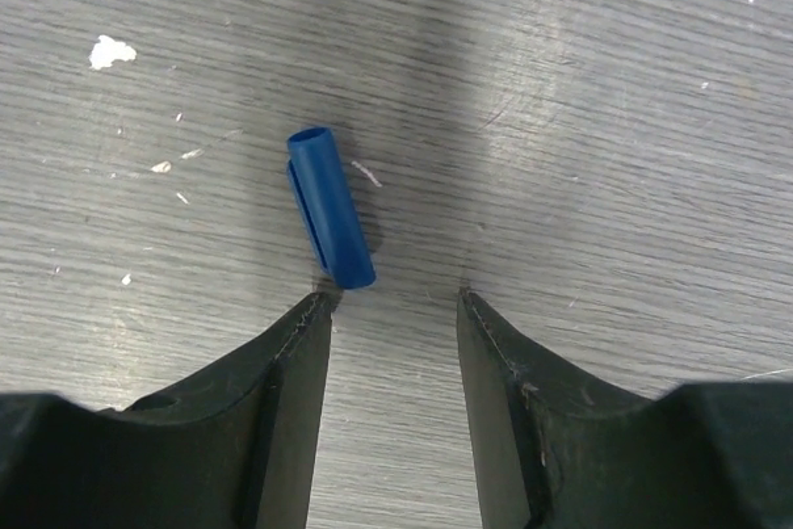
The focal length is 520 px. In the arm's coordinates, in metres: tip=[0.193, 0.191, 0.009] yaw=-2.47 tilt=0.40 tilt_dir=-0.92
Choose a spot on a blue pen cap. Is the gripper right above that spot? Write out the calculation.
Blue pen cap: at (315, 167)
Spot straight below the gripper: (389, 297)
Error right in the image ≈ -0.016 m
Error up in the image ≈ 0.044 m
Image right, in the arm's axes = (cos(yaw), sin(yaw)) = (cos(-2.47), sin(-2.47)) = (-0.783, -0.622)
Image up, in the arm's axes = (-sin(yaw), cos(yaw)) = (0.622, -0.783)
Move = error right · image right + error up · image up = -0.016 · (-0.783, -0.622) + 0.044 · (0.622, -0.783) = (0.040, -0.024) m
New position = tip + move = (0.193, 0.191) + (0.040, -0.024) = (0.233, 0.167) m
Distance to move = √(0.040² + (-0.024)²) = 0.047 m
Lined up (within 0.02 m)? 0.047 ≥ 0.02, so no
